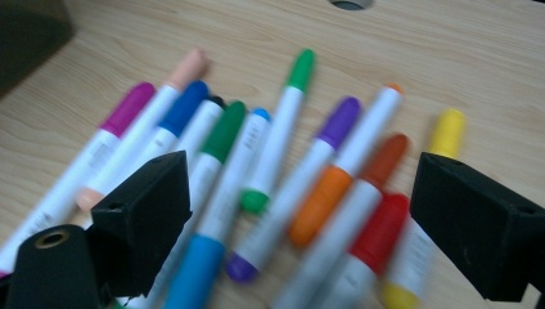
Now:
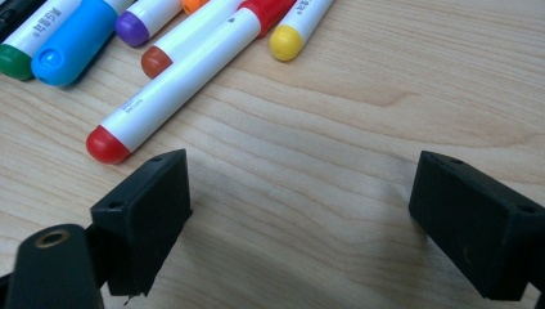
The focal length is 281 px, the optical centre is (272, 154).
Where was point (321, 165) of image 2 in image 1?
out of view
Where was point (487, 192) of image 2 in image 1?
on the gripper
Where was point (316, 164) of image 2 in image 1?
out of view
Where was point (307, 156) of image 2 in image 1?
out of view
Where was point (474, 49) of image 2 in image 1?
out of view
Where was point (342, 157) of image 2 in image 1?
out of view
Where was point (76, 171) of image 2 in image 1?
out of view
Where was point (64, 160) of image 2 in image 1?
out of view
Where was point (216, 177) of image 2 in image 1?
out of view
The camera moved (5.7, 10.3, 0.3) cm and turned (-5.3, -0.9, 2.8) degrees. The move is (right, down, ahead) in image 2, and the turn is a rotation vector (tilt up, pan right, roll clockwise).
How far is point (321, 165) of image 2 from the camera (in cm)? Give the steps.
In image 1: out of view, so can't triangulate
Depth by eye: about 11.0 cm
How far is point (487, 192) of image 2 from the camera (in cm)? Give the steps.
In image 1: it moves with the camera, so can't triangulate
Depth by eye: about 6.3 cm
